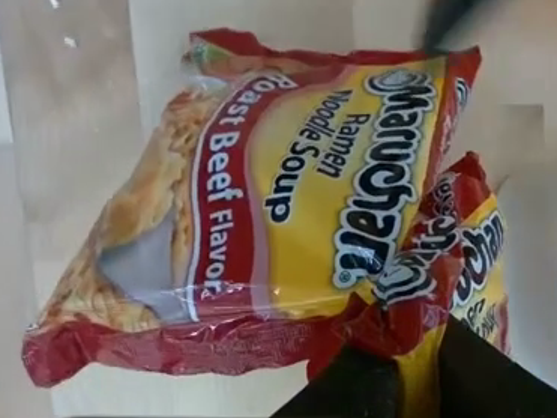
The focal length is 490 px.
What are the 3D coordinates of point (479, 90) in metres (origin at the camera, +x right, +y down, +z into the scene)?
(0.098, -0.058, 0.227)

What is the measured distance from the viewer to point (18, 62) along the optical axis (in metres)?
0.210

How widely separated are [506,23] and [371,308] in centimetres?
20.3

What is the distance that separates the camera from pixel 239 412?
0.741ft

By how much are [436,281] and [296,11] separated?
6.59 inches

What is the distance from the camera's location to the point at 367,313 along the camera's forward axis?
83 millimetres

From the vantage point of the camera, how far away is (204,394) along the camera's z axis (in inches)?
8.81

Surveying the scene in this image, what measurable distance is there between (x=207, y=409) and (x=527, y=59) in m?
0.227

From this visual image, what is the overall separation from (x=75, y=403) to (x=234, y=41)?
0.546 ft

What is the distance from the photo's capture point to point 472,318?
8.7 centimetres

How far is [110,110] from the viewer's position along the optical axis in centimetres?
21.2

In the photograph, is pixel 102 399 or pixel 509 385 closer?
pixel 509 385

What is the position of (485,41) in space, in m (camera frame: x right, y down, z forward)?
(0.100, -0.081, 0.225)

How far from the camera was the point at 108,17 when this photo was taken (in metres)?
0.210

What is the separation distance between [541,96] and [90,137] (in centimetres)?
20.9

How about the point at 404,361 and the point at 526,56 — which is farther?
the point at 526,56

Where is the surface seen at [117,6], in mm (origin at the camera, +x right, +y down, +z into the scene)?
(-63, -81, 210)

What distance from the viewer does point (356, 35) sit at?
220 millimetres

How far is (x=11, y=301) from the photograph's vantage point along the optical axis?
215 mm

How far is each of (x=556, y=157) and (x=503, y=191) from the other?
0.037 meters

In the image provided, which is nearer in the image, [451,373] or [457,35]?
[451,373]
